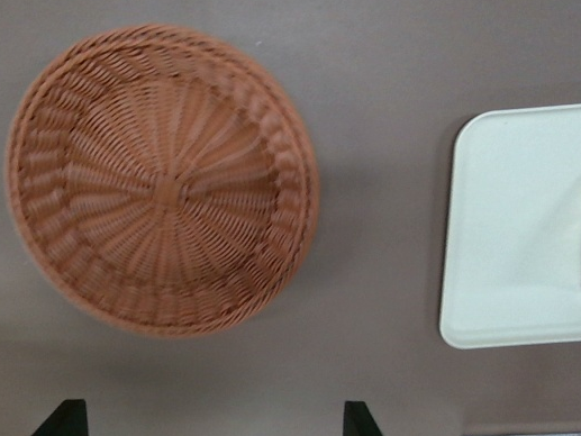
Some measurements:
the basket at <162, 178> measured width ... 11.4 inches.
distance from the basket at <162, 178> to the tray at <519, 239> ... 15.3 inches.
